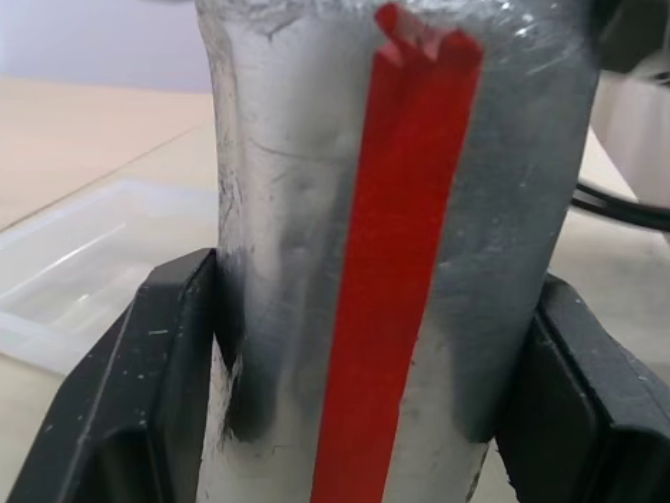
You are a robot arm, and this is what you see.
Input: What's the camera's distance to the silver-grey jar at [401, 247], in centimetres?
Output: About 6.3cm
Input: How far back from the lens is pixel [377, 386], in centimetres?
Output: About 7.1cm
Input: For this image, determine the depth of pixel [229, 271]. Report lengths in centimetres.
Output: About 7.9cm
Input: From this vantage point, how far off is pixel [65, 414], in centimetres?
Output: About 6.1cm
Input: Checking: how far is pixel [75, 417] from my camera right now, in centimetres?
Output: About 6.0cm
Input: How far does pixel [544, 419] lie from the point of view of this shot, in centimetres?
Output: About 7.3cm
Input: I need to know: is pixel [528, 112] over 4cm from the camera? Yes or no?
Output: Yes
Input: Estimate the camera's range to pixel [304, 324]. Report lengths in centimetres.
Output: About 6.9cm
